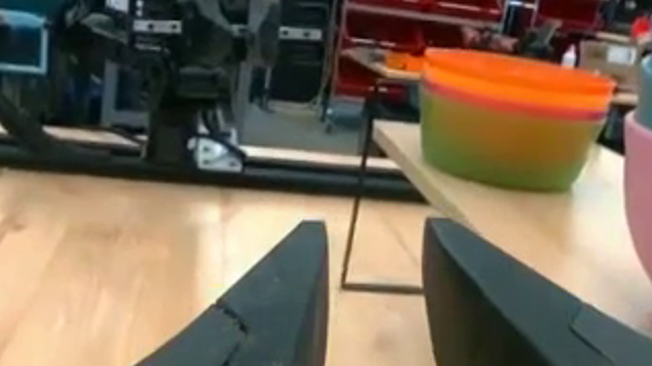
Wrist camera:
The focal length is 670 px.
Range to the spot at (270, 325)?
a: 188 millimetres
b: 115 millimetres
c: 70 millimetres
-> c
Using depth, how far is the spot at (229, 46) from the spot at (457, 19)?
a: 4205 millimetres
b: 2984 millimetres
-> a
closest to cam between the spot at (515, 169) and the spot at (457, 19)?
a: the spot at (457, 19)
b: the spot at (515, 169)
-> b
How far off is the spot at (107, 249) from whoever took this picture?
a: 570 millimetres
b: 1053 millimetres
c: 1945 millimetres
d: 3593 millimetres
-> a
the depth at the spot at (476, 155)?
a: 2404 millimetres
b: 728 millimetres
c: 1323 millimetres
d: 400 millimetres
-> d
